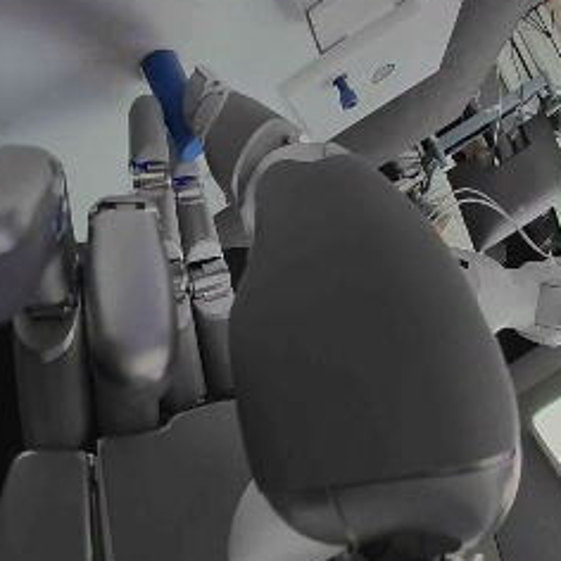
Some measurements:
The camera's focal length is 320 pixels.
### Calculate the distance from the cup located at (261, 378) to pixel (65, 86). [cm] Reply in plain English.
I don't see any cup in this image.

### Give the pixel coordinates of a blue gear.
I'd need a view that shows the blue gear, and this one doesn't.

